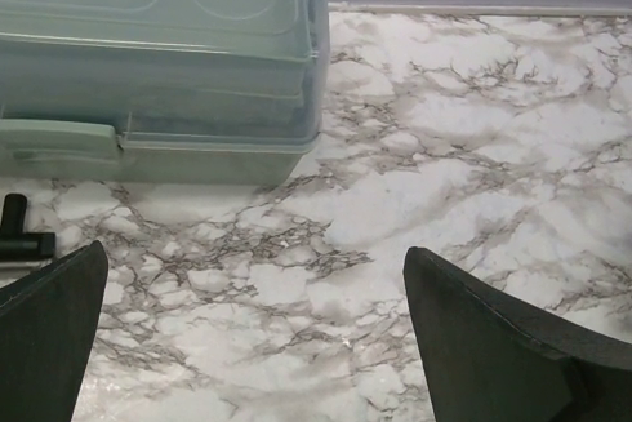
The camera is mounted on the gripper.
what's the forward distance to the translucent grey-green toolbox at pixel column 125, row 30 from the fingertips along the gripper's pointing direction

approx. 219mm

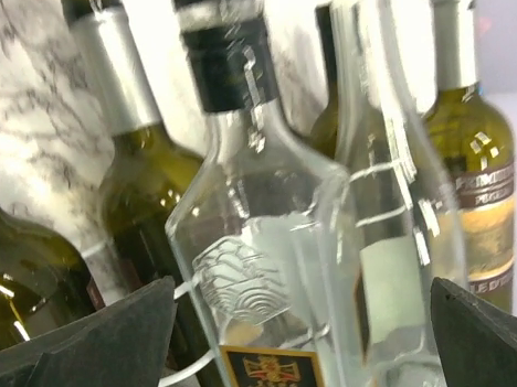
what's the forward distance to the black cap at pixel column 85, row 1 from the fingertips along the gripper's pointing direction

approx. 132mm

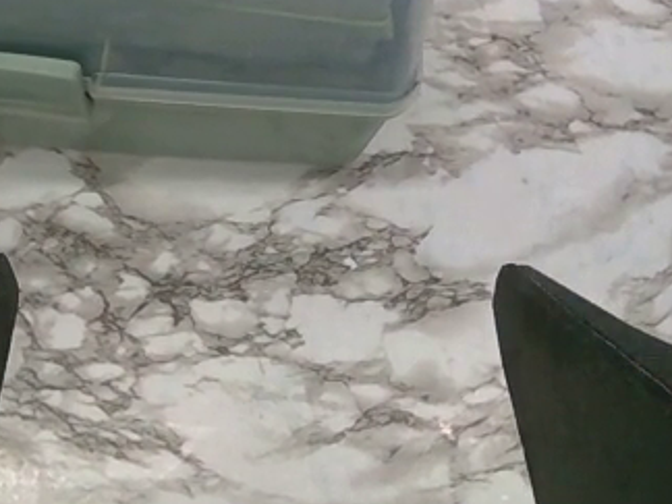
what's the forward distance to the bare marble at pixel column 254, row 461 from the fingertips along the gripper's pointing direction

approx. 88mm

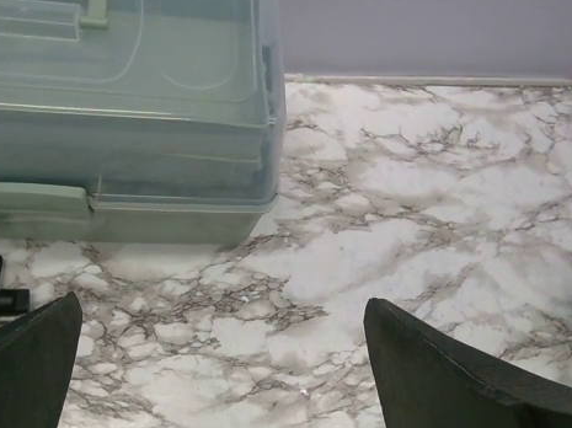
what's the forward distance to the bare marble at pixel column 222, row 415 from the fingertips along the gripper's pointing direction

approx. 94mm

